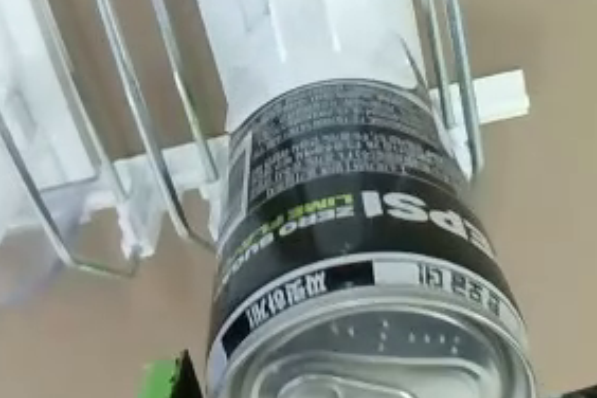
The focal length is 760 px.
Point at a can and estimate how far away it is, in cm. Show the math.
Position in the image: (371, 382)
Endpoints: (212, 318), (500, 270)
Span in pixels = sqrt((500 - 212)^2 + (318 - 270)^2) = 292 px
True span: about 4.9 cm
Depth = focal length * true span / span in pixels = 760 * 4.9 / 292 = 12.8 cm
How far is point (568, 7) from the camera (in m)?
0.25
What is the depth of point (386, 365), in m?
0.12
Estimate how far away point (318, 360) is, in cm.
11.7
